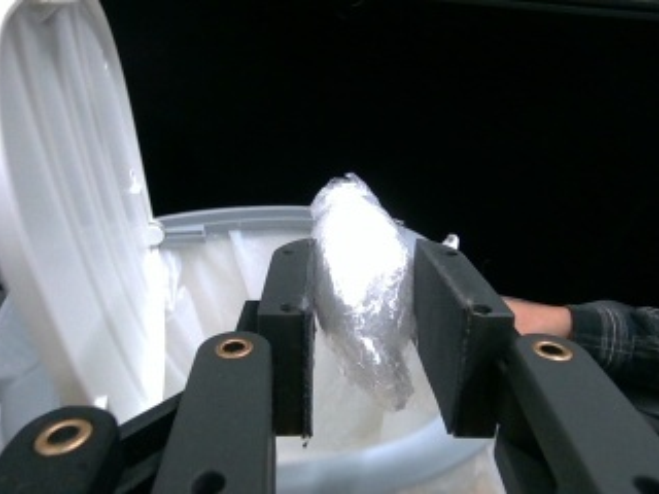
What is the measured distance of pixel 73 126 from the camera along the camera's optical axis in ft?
0.49

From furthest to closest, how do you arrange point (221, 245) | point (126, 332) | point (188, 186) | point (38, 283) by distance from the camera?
point (188, 186) > point (221, 245) > point (126, 332) > point (38, 283)

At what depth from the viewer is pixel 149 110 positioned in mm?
1487

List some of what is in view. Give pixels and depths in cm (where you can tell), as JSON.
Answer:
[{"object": "lid", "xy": [42, 196], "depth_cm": 11.4}, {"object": "crumpled clear plastic wad", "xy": [363, 289]}]

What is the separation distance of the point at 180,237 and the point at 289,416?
206 millimetres

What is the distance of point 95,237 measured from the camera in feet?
0.52

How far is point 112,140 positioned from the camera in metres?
0.21

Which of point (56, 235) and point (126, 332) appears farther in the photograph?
point (126, 332)

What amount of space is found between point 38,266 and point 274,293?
0.159 ft

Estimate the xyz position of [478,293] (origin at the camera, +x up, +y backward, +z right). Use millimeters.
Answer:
(-8, -80, 27)

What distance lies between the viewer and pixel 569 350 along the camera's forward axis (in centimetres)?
7.1

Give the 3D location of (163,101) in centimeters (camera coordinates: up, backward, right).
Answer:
(47.6, -145.7, -54.3)

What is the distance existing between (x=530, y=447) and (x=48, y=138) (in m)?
0.14

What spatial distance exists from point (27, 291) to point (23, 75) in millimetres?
58

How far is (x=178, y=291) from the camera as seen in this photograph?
27.2 centimetres

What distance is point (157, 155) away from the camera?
157.8 centimetres

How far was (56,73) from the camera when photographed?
13.8 centimetres

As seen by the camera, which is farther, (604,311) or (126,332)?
(604,311)
